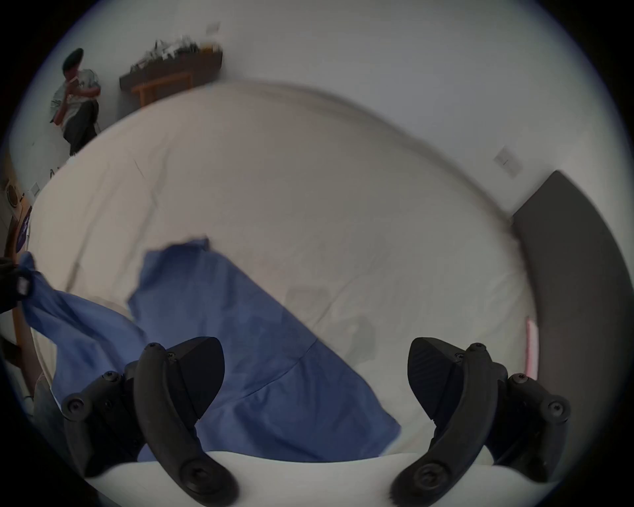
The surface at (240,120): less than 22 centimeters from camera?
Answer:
no
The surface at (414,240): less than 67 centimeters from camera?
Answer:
yes
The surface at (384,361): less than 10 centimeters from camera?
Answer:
no
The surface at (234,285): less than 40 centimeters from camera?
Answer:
yes
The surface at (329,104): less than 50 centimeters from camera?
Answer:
no
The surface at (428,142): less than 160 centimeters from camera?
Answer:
yes
